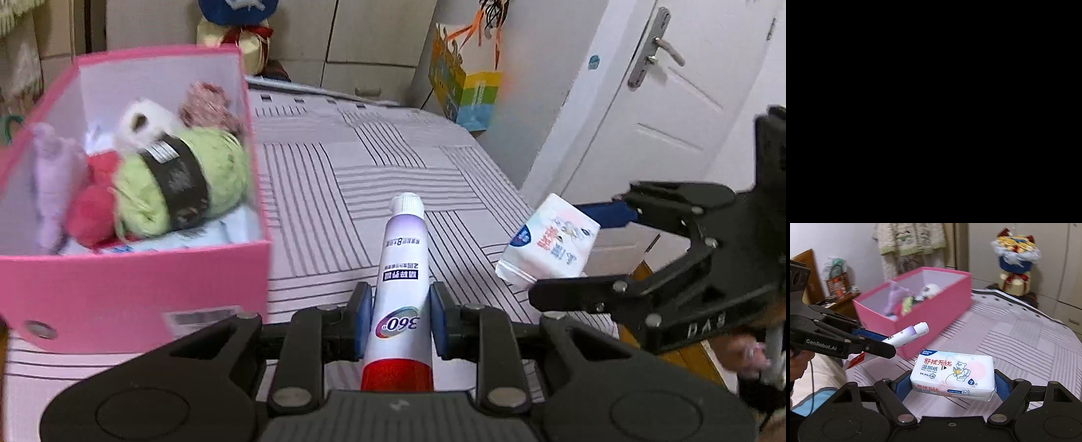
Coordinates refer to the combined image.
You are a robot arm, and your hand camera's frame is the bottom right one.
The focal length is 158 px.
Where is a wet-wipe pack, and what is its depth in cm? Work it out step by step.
Pixel: (954, 376)
Opposite edges: (912, 371), (995, 379)
Apparent span = √((995 - 912)² + (379 - 371)²) = 83 px
Actual span ≈ 7.1 cm
Distance = focal length · actual span / apparent span = 158 · 7.1 / 83 = 13.5 cm
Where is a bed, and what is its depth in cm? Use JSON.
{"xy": [1017, 343], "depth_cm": 37.1}
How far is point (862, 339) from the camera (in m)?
0.156
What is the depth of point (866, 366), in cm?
32.9
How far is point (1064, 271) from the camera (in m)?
0.762
